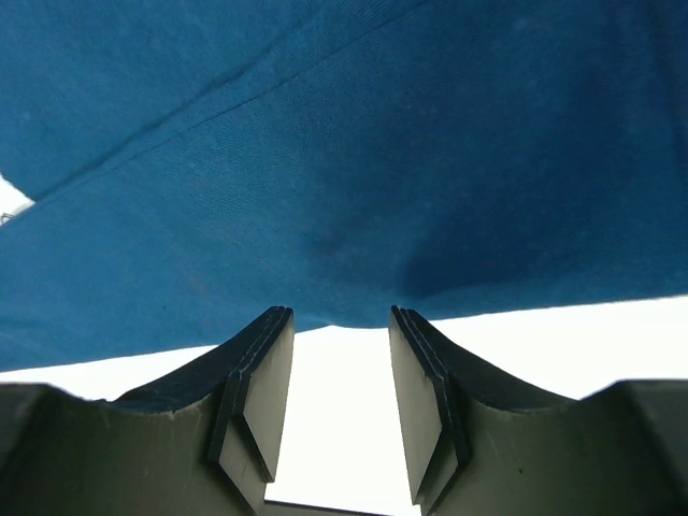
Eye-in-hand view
Query: The hem at (x=344, y=290) closer than 1 cm to the fingertips? Yes or no?
Result: no
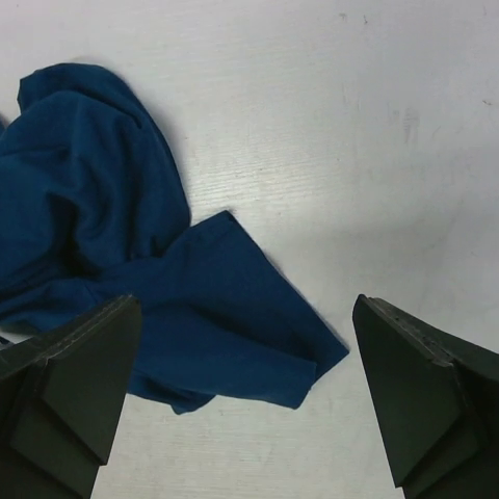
Query: The navy shirt at (x=73, y=239) closer than 40 cm to the fingertips? Yes or no?
Result: yes
